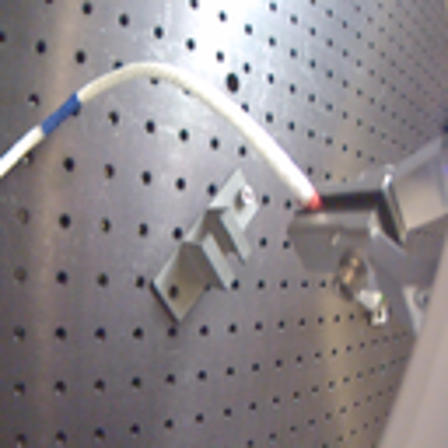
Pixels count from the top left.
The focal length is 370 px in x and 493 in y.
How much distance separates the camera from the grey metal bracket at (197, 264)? Approx. 23 centimetres
